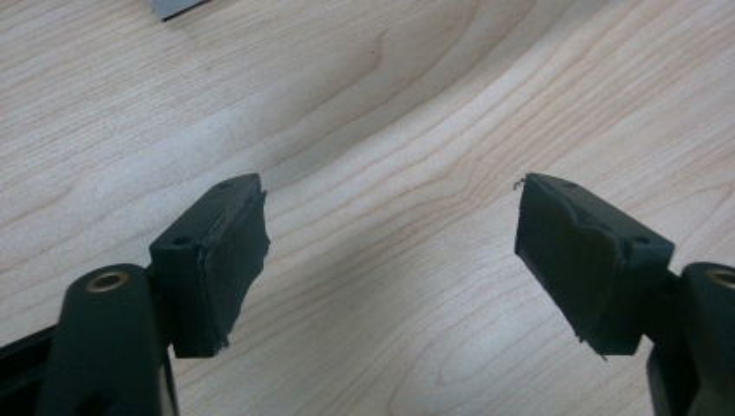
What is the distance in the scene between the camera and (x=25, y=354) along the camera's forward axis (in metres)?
0.06

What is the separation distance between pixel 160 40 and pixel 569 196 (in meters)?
0.16

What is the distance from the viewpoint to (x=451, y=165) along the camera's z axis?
0.15m

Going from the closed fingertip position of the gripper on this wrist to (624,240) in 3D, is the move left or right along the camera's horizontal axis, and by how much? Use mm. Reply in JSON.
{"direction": "right", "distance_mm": 45}

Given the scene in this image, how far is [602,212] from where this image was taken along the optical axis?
8.2cm

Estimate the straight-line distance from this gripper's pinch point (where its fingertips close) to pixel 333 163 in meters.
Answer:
0.04

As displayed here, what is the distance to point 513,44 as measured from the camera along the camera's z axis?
0.17 meters

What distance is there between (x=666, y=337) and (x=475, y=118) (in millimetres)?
108

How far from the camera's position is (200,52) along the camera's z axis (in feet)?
0.49

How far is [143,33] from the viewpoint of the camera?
5.89 inches

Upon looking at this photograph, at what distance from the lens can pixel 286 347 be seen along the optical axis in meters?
0.13

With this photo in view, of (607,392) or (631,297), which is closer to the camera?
(631,297)

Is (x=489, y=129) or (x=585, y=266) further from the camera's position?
(x=489, y=129)

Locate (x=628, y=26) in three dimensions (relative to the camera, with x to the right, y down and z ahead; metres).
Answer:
(0.120, -0.084, 0.172)

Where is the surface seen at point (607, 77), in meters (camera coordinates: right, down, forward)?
(0.107, -0.058, 0.166)

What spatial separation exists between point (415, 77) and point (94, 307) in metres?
0.14

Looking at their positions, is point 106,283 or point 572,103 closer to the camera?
point 106,283

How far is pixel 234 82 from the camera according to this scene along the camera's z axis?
14.9 centimetres

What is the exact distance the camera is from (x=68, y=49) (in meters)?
0.14

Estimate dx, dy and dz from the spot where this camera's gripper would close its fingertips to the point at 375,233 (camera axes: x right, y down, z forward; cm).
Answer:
(-0.2, 1.4, 3.6)

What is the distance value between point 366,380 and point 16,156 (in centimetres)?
15.1

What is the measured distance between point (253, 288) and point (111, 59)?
0.11 meters

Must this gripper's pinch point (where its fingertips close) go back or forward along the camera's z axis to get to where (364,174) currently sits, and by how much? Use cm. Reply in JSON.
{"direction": "forward", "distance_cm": 4.0}

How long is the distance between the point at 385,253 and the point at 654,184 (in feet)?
0.39

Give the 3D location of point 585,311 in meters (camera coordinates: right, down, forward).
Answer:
(0.047, 0.022, 0.081)
